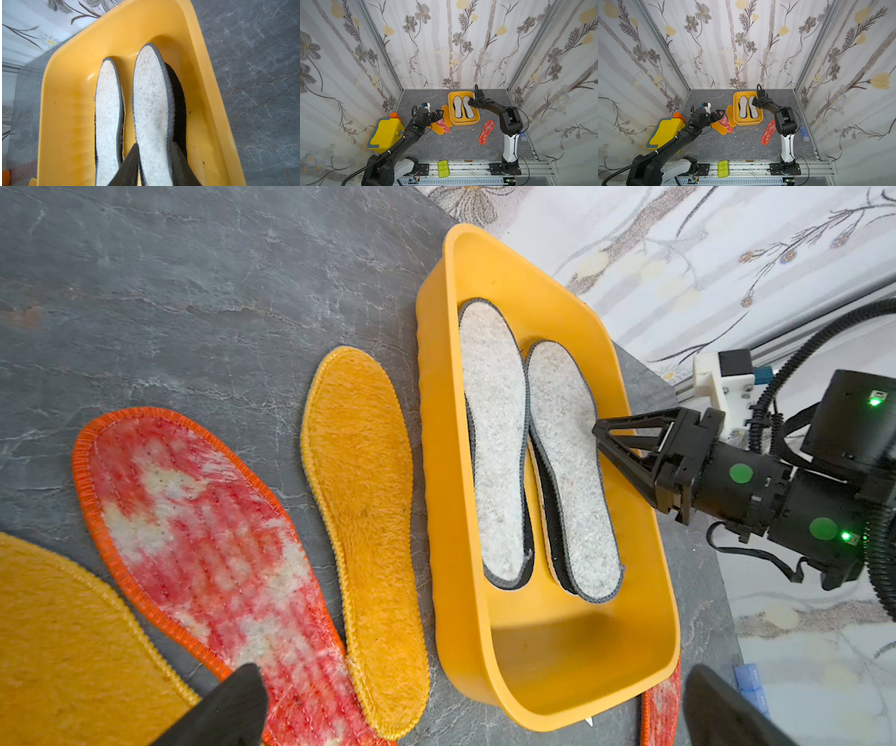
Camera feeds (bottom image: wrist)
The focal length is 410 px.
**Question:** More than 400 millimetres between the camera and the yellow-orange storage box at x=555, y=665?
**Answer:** no

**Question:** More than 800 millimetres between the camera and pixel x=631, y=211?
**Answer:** no

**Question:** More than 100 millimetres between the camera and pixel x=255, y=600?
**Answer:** yes

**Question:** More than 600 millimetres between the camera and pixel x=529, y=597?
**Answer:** no

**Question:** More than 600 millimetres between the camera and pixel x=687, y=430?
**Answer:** no

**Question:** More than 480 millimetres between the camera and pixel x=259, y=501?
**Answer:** no

